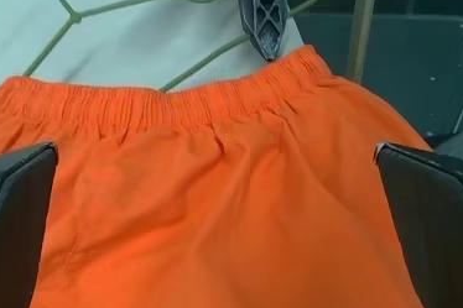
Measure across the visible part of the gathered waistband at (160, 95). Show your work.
Real span ≈ 20.6 cm
Endpoints: (9, 112), (320, 79)
Span in the image = √((320 - 9)² + (112 - 79)²) = 313 px
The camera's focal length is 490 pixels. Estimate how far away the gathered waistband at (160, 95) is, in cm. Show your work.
Distance from the camera = focal length · real span / span in the image = 490 · 20.6 / 313 = 32.2 cm
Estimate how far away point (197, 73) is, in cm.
35.6
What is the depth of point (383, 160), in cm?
10.2
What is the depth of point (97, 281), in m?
0.257
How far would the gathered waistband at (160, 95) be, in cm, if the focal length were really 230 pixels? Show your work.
Distance from the camera = focal length · real span / span in the image = 230 · 20.6 / 313 = 15.1 cm
